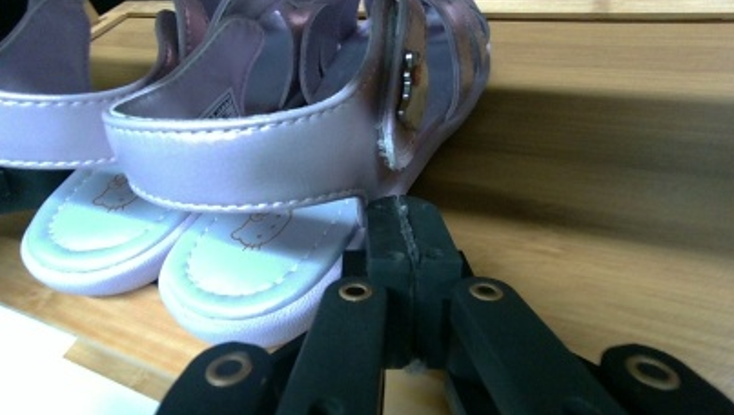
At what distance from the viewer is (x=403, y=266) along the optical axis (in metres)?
0.07

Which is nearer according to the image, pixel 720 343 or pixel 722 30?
pixel 720 343

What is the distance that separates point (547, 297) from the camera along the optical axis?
103 mm

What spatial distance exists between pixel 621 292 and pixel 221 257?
0.10 meters

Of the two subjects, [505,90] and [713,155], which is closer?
[713,155]

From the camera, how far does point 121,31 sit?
0.27 m

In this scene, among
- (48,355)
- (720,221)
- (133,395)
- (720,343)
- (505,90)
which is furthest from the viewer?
(48,355)

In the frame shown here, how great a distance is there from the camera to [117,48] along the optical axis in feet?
0.84

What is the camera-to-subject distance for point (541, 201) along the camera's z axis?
12.4cm

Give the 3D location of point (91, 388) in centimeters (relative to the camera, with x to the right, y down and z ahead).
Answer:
(-21.2, 14.0, 30.2)

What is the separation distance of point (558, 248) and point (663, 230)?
30mm

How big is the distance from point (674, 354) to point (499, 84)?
0.385ft

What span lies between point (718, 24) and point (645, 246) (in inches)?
5.28

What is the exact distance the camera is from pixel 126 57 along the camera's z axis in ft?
0.80

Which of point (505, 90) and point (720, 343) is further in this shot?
point (505, 90)

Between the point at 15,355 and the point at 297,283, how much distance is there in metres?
0.39

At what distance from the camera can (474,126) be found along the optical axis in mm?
153

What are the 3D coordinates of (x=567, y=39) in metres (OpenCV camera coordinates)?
(0.093, -0.078, 0.183)

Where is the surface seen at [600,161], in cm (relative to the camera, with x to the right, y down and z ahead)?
(7.7, -1.5, 13.2)

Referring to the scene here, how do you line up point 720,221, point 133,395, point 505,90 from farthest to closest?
point 133,395, point 505,90, point 720,221

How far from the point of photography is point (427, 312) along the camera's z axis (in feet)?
0.23

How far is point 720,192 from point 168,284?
0.505ft

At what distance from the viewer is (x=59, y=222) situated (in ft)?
0.39
